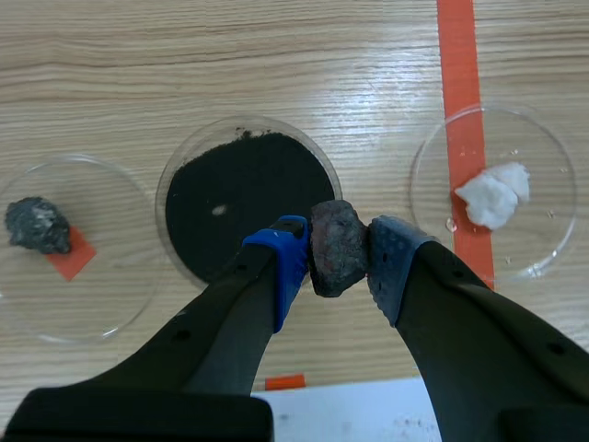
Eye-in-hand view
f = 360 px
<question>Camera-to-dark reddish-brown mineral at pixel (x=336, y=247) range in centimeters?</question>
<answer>Roughly 13.5 centimetres</answer>
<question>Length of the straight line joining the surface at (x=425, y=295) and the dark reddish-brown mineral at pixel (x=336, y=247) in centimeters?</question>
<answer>Roughly 3.9 centimetres</answer>
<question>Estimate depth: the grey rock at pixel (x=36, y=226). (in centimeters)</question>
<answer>Roughly 16.5 centimetres</answer>
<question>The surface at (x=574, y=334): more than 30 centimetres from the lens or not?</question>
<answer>No</answer>
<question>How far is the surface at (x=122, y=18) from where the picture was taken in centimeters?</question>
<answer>Roughly 19.3 centimetres</answer>
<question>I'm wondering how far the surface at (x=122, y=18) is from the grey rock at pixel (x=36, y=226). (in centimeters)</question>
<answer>Roughly 11.8 centimetres</answer>
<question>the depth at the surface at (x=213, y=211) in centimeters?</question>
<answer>Roughly 18.9 centimetres</answer>
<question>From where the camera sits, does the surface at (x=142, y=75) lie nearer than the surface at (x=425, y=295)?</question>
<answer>No</answer>
